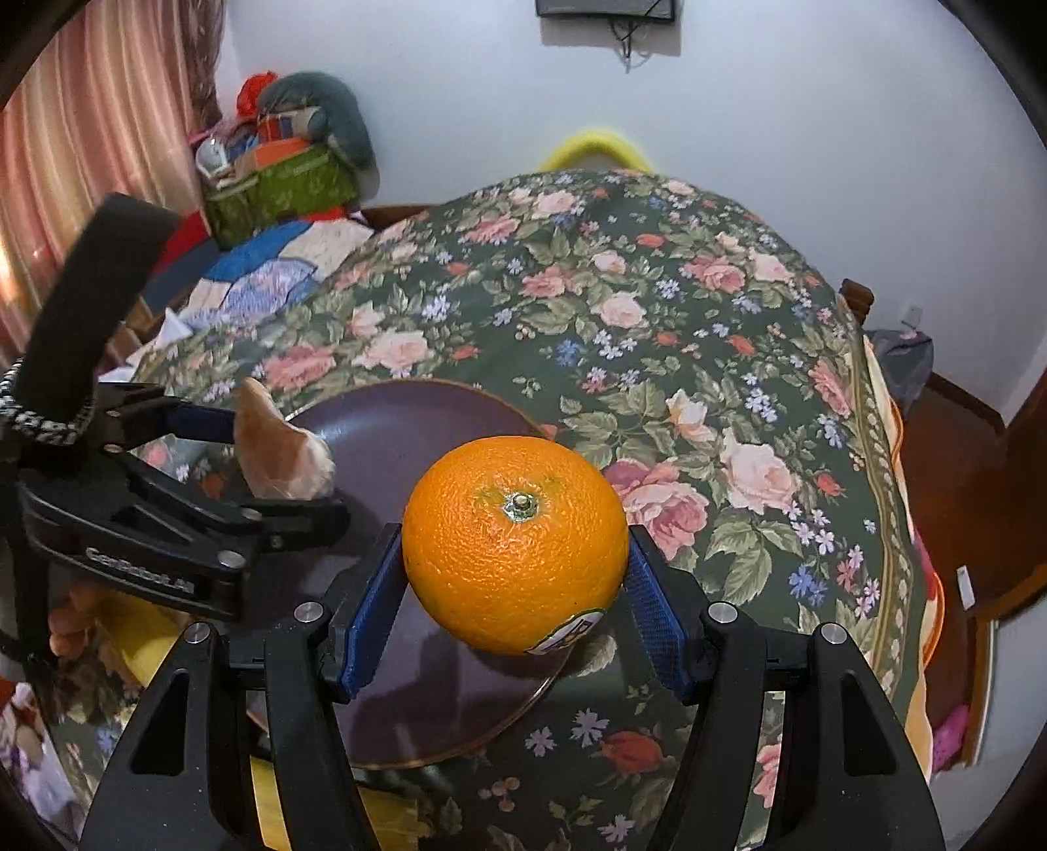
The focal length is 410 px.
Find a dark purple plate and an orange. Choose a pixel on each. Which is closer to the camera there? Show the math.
Dark purple plate: at (438, 698), depth ≈ 13.0 cm
Orange: at (514, 527), depth ≈ 9.5 cm
Compare the depths: 9.5 < 13.0
Answer: orange
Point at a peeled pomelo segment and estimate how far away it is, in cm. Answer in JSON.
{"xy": [285, 462], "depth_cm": 14.5}
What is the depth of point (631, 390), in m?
0.24
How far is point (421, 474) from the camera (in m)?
0.20
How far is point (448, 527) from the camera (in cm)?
9.7
